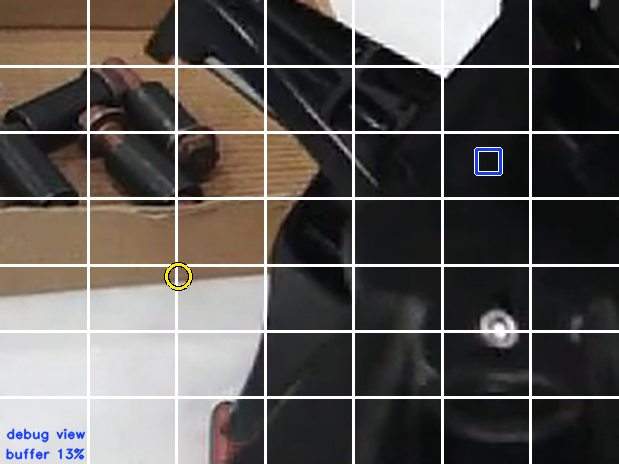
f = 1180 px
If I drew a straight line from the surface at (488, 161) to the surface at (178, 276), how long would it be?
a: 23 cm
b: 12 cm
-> a
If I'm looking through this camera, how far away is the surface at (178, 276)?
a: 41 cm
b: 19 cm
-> a
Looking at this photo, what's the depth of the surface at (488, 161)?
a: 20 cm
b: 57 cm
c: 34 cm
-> a
